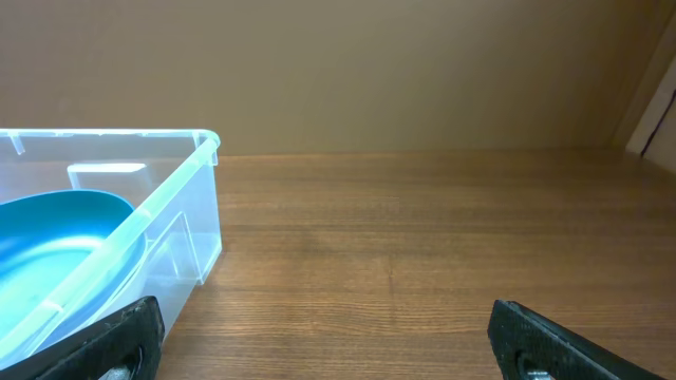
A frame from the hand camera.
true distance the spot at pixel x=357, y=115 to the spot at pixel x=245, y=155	21.6 cm
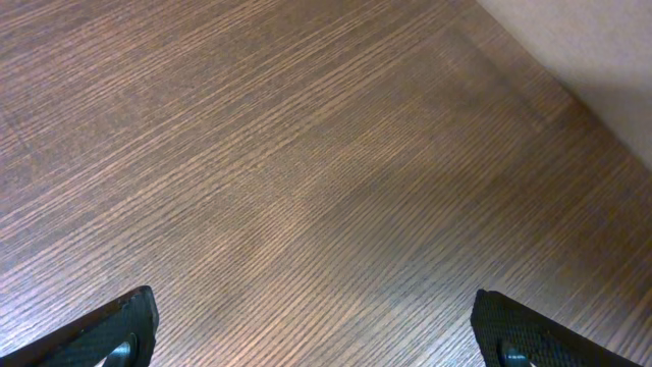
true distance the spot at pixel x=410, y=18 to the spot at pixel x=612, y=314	24.6 cm
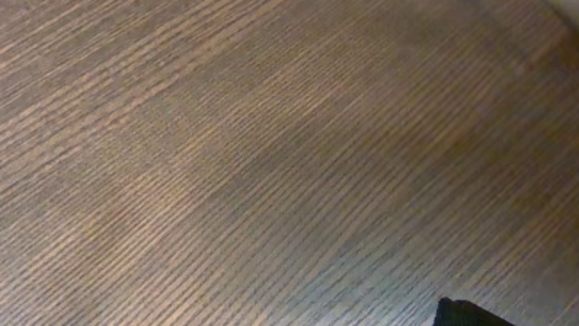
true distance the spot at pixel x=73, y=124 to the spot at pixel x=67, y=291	6.9 cm
